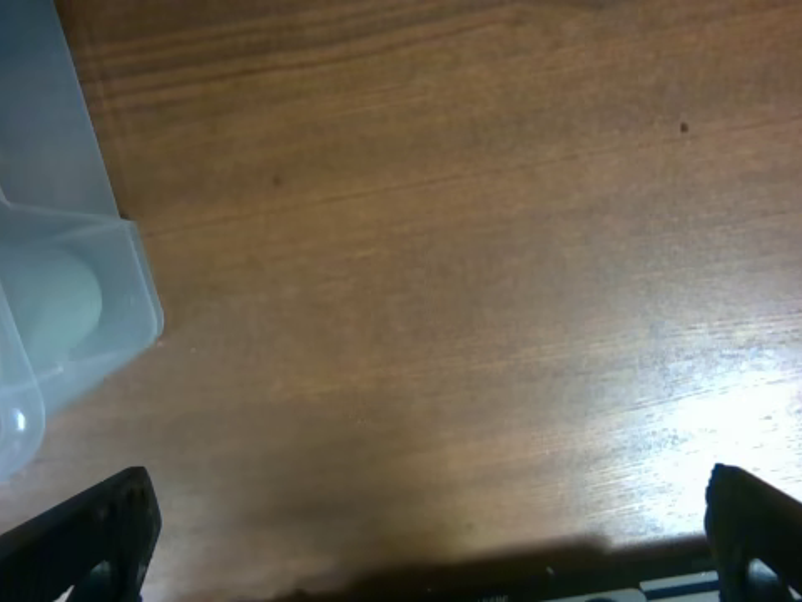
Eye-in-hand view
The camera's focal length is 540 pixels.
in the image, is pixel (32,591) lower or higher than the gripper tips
Lower.
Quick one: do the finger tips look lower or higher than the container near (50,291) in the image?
Lower.
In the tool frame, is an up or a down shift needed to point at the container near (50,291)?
Down.
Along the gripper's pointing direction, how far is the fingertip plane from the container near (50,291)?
~17.2 centimeters.
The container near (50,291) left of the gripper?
Yes.
